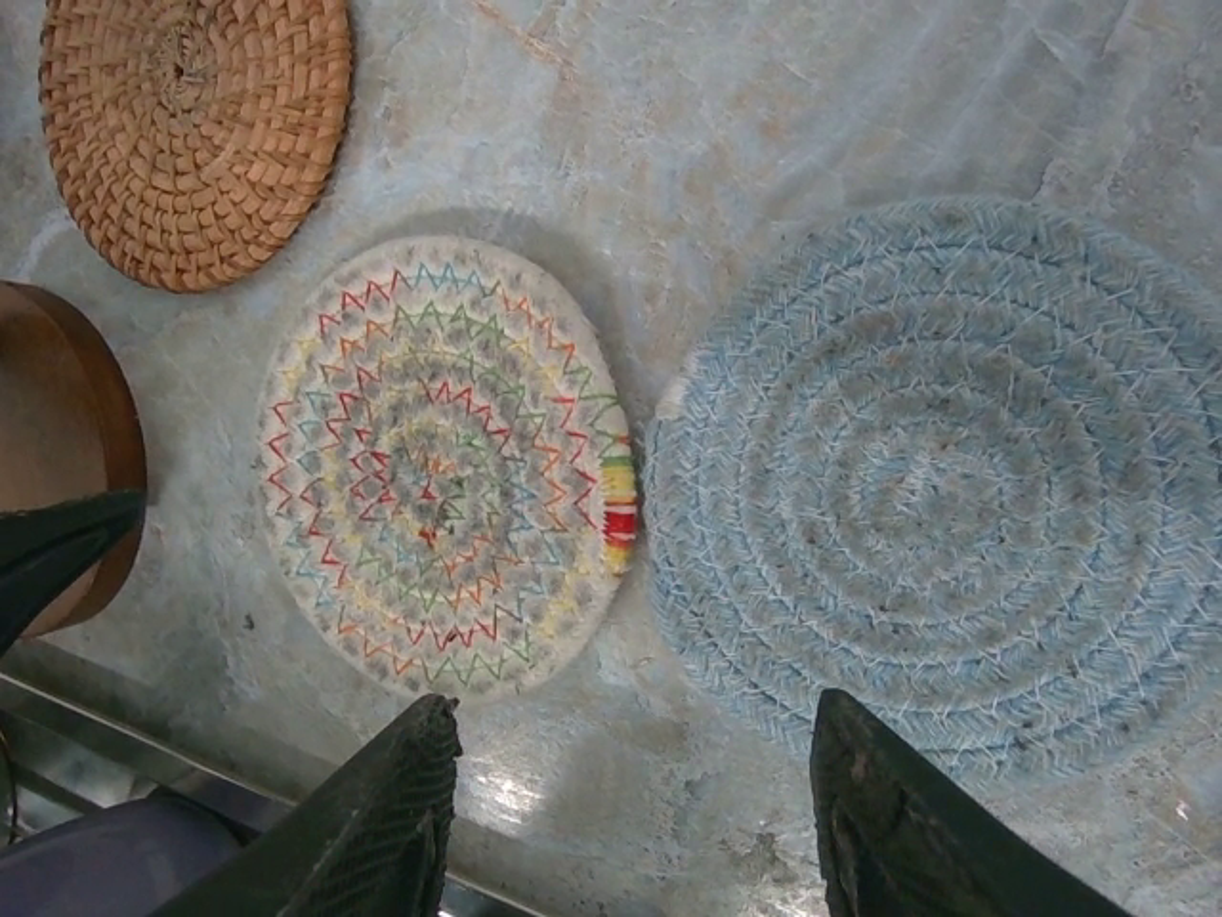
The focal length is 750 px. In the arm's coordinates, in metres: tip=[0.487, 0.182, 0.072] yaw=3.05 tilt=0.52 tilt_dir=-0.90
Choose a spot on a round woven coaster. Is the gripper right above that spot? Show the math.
Round woven coaster: at (193, 113)
Spot straight below the gripper: (741, 613)
Offset right in the picture ≈ -0.141 m
Offset up in the picture ≈ 0.117 m
Picture right, in the arm's axes = (cos(yaw), sin(yaw)) = (cos(3.05), sin(3.05)) = (-0.996, 0.091)
Picture up, in the arm's axes = (-sin(yaw), cos(yaw)) = (-0.091, -0.996)
Move = offset right × picture right + offset up × picture up = -0.141 × (-0.996, 0.091) + 0.117 × (-0.091, -0.996) = (0.130, -0.129) m
Target = tip + move = (0.487, 0.182) + (0.130, -0.129) = (0.617, 0.053) m
Distance to move = √(0.130² + (-0.129)²) = 0.183 m
Lined up (within 0.02 m)? 0.183 ≥ 0.02, so no
